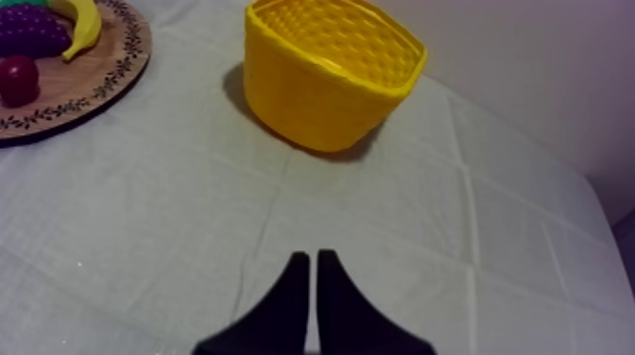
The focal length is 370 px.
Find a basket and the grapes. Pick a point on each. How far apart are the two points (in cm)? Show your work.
Basket: pixel (326, 75), depth ≈ 29.3 cm
Grapes: pixel (34, 35), depth ≈ 27.0 cm
Difference across the image ≈ 31.0 cm
Depth difference = 29.3 − 27.0 = 2.3 cm
Distance = √(difference across the image² + depth difference²) = √(31.0² + 2.3²) = 31.1 cm
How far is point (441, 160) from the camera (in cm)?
45.2
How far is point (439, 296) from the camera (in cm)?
31.5
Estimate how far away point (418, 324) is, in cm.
29.0
